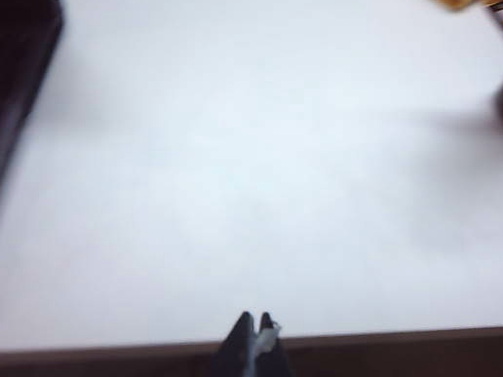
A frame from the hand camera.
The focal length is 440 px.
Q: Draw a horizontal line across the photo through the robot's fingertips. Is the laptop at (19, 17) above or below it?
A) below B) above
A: B)
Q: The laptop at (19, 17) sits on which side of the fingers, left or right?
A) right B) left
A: B)
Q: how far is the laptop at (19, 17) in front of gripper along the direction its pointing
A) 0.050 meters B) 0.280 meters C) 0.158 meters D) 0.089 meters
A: B)
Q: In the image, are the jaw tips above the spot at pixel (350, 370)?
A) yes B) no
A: A)
